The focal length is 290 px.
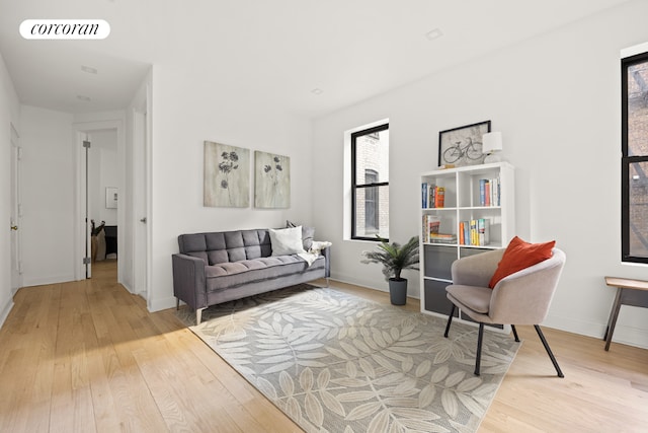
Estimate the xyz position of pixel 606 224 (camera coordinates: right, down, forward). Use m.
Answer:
(2.34, 0.07, 2.38)

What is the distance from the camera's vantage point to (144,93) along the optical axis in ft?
11.2

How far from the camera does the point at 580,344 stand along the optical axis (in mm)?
2293

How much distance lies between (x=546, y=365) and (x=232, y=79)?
4.09 meters

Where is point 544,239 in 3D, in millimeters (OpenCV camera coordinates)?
(2039, 216, 2662)

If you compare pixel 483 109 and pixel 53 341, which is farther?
pixel 483 109

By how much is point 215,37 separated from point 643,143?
376 cm

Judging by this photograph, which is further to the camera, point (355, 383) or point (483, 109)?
point (483, 109)

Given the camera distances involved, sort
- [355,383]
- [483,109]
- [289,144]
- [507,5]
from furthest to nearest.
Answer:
1. [289,144]
2. [483,109]
3. [507,5]
4. [355,383]

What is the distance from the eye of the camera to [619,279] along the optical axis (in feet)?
7.48

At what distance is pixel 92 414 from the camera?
59.3 inches

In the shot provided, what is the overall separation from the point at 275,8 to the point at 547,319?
3.59 meters

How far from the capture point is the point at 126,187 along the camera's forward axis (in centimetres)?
421

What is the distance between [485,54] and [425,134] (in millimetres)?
970

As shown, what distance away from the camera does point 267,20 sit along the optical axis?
246 cm

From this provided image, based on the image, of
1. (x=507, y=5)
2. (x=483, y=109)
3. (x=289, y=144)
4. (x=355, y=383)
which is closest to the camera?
(x=355, y=383)

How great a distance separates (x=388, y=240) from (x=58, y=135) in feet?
17.0

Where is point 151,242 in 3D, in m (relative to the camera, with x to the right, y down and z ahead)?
(-1.88, 0.29, 3.13)

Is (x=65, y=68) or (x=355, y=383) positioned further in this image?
(x=65, y=68)

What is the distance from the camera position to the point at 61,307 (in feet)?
10.5

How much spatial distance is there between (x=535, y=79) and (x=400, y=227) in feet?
6.69

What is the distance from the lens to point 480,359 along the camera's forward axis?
1.91 m

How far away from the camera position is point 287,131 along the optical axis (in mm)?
4621
